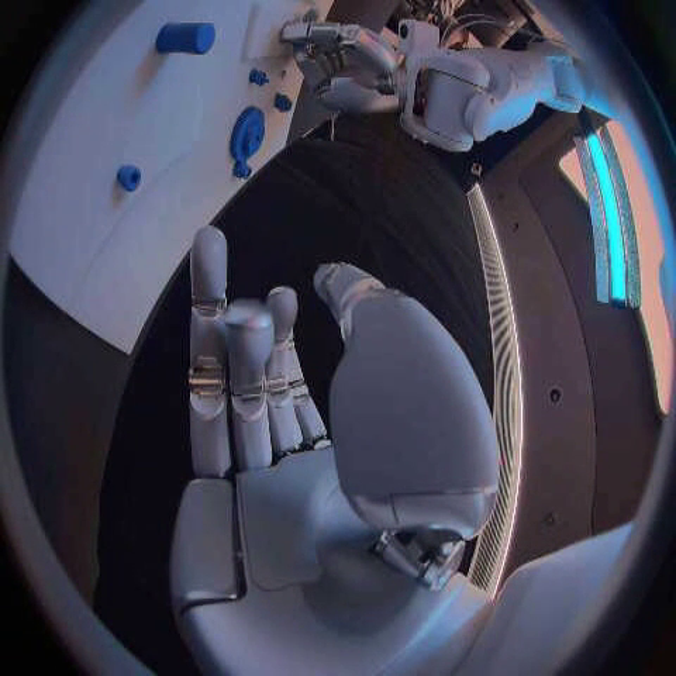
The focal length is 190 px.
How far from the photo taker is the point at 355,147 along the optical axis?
1.35 metres

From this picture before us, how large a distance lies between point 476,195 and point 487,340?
2.03 meters

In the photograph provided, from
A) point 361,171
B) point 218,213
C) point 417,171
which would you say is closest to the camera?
point 218,213

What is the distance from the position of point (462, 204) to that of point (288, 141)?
2.95 metres

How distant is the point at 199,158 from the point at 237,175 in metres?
0.08

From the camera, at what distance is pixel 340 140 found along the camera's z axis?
4.244 feet

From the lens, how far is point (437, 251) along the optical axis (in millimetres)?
1467

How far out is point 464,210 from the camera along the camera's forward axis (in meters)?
2.10

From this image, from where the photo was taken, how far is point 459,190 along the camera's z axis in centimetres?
225.0

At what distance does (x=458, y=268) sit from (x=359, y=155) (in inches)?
49.00

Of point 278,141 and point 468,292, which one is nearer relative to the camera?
point 278,141

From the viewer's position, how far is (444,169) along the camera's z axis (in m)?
2.20

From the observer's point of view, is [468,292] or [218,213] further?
[468,292]

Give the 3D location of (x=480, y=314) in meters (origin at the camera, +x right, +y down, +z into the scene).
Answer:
(1.525, -0.189, 1.609)

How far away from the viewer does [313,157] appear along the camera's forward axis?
3.589 ft

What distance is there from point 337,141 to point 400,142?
3.745 feet

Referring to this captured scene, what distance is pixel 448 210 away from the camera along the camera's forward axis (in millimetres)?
1827

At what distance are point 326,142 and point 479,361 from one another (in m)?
1.99

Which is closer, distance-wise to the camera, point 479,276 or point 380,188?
point 380,188

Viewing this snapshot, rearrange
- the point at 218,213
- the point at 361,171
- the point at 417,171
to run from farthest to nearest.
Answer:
the point at 417,171 > the point at 361,171 > the point at 218,213

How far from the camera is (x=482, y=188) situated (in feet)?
6.88

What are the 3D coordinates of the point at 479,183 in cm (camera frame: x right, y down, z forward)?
(237.5, -199.9, 214.9)

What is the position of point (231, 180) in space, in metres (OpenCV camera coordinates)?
(-0.145, -0.180, 0.215)
